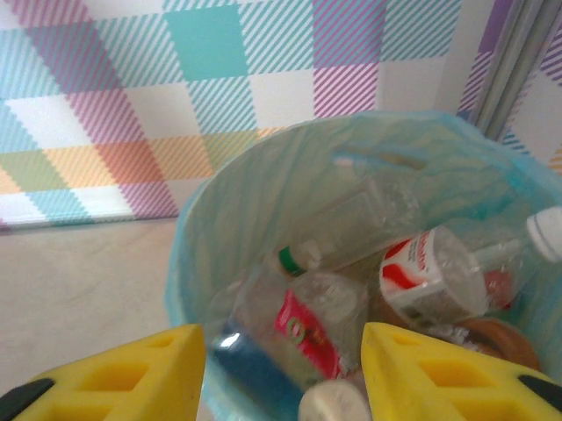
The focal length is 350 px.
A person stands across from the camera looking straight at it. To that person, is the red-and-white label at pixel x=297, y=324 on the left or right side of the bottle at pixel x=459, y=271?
right
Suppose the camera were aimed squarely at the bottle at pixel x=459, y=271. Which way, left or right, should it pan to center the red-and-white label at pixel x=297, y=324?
left
